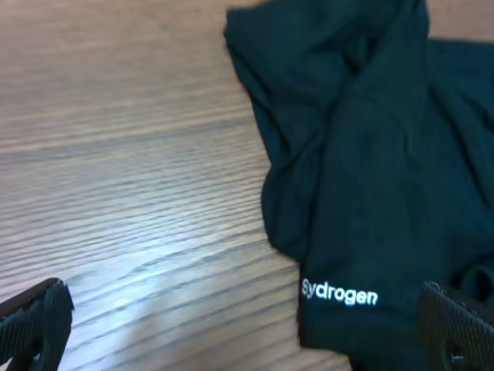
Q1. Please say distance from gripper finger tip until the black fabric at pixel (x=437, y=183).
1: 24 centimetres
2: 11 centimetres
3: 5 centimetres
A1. 1

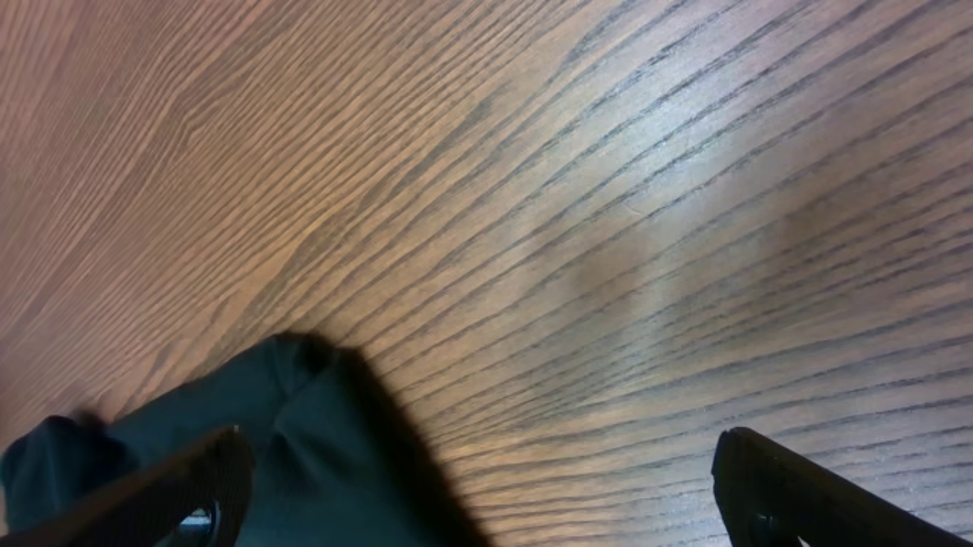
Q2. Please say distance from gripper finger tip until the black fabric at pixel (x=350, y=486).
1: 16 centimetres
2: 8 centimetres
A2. 1

